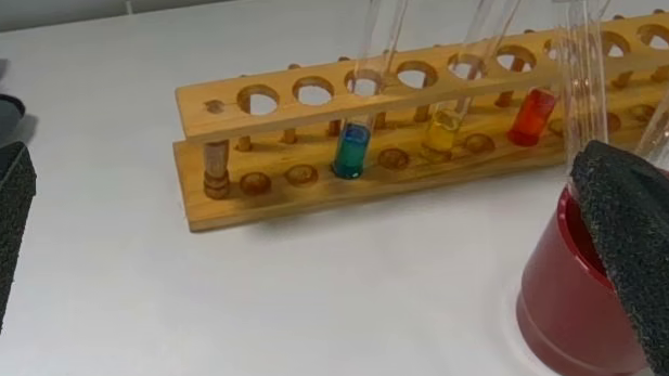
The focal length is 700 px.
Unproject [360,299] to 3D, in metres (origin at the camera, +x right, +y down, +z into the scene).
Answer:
(0.014, 0.063, 0.398)

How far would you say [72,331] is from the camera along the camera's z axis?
36.9cm

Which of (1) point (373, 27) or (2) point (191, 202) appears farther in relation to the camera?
(2) point (191, 202)

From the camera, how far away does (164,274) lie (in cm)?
39.6

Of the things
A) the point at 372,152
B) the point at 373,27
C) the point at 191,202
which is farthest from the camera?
the point at 372,152

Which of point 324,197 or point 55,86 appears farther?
point 55,86

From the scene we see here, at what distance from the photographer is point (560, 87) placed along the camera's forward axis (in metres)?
0.414

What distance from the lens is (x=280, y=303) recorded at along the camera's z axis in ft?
1.285

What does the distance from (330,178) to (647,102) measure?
0.745 feet

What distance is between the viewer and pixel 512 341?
1.281ft

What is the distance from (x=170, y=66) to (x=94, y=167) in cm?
10.6

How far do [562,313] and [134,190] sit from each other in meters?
0.255

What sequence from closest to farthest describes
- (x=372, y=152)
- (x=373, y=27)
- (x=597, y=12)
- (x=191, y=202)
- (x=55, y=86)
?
(x=373, y=27)
(x=597, y=12)
(x=191, y=202)
(x=372, y=152)
(x=55, y=86)

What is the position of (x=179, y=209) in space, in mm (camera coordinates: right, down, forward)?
(-96, 13, 425)

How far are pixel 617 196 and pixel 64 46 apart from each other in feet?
1.566

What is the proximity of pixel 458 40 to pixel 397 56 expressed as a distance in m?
0.167

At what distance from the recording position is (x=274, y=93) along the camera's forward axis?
37.4 cm

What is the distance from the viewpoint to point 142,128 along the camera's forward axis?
46.4cm

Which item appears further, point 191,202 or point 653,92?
point 653,92

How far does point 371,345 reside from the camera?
381 mm

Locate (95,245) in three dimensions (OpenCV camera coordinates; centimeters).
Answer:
(-14.2, 3.4, 40.4)

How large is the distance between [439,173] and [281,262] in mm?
115

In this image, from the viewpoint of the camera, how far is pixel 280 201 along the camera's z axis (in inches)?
16.51
